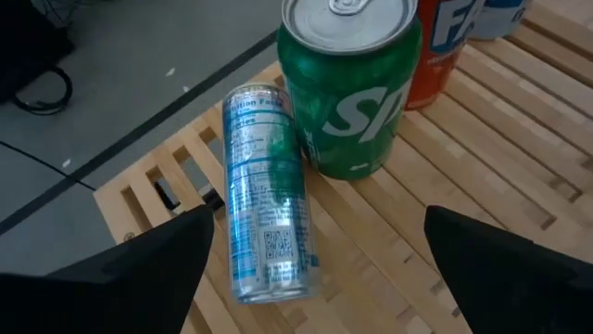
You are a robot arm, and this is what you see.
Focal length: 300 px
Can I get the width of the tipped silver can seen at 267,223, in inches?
1.9 in
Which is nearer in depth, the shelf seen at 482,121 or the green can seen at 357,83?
the green can
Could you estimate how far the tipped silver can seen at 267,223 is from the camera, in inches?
6.6 in
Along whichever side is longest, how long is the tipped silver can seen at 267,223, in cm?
13.4 cm
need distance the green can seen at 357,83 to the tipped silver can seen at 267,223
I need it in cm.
8.9 cm
